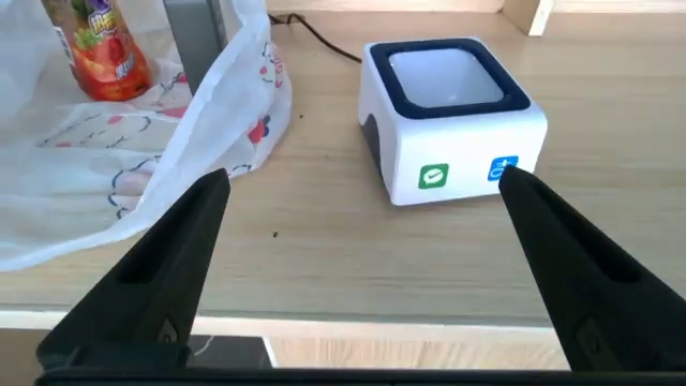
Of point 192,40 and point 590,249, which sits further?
point 192,40

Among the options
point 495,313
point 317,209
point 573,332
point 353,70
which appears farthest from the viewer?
point 353,70

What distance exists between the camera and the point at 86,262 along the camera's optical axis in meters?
0.190

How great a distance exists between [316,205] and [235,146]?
0.222 feet

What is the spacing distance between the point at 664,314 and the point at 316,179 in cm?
20.2

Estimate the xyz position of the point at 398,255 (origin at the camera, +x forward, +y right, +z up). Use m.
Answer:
(0.205, 0.034, -0.038)

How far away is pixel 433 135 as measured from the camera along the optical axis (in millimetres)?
199

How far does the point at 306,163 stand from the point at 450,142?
4.23 inches

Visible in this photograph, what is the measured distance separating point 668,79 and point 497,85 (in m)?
0.275

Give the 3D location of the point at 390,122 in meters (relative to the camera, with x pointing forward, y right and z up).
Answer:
(0.211, 0.030, 0.041)

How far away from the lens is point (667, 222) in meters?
0.227

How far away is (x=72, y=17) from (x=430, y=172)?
11.93 inches

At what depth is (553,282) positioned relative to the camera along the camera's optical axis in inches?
3.63

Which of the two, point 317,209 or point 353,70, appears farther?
point 353,70

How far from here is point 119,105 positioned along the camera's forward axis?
31.7 centimetres

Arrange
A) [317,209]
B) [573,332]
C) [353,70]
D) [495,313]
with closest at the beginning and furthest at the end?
1. [573,332]
2. [495,313]
3. [317,209]
4. [353,70]

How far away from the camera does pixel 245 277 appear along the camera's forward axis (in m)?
0.193

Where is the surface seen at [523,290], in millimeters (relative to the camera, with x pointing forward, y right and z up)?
(191, 101, -55)

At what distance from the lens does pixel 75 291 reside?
18.2cm

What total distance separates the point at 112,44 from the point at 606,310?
0.372 meters

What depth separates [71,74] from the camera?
325mm

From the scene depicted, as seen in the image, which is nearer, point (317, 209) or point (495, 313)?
point (495, 313)

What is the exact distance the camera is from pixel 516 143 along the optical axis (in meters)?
0.213
